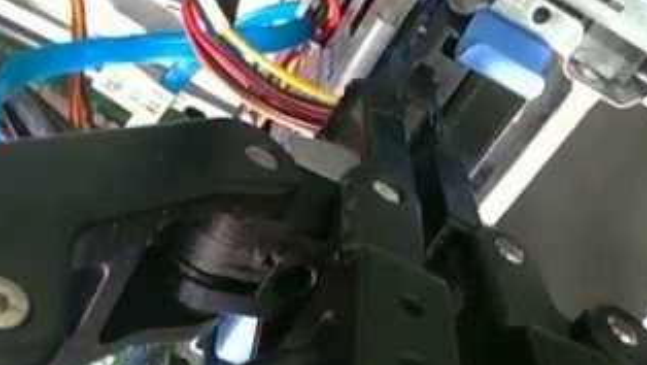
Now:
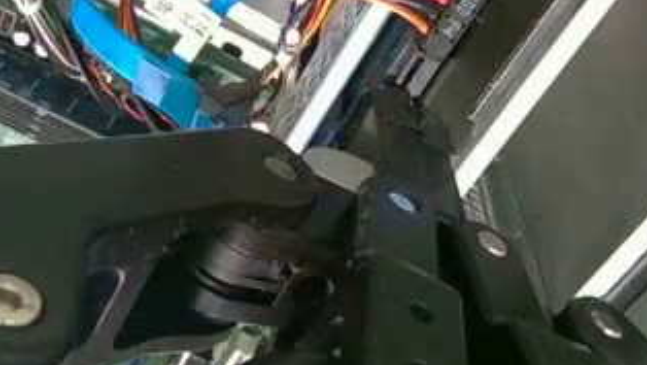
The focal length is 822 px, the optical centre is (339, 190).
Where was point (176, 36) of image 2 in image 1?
[128, 112]
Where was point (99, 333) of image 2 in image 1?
on the gripper
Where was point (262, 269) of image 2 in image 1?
moved
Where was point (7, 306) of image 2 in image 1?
on the gripper
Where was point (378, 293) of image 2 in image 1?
on the gripper
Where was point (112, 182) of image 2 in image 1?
on the gripper
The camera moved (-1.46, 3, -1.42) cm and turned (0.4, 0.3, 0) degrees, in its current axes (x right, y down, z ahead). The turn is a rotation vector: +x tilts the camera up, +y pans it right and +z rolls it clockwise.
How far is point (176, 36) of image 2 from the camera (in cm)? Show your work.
Match in image 1: (128, 112)
Lens distortion: small
Corrected for the turn = (128, 112) rotated by (-0.4, -0.3, 0) degrees = (124, 118)
Disparity in y = 118 - 36 = 82 px
Pixels from centre = 118 - 190 = -72 px
Depth = (focal length * move down - pixels from centre * move ahead) / disparity = (822 * 3 - (-72) * (-1.42)) / 82 = (2466 - 102.24) / 82 = 2363.76 / 82 = 28.8 cm
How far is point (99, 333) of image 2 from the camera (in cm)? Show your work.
Match in image 1: it moves with the camera, so can't triangulate
Estimated depth ≈ 9.7 cm
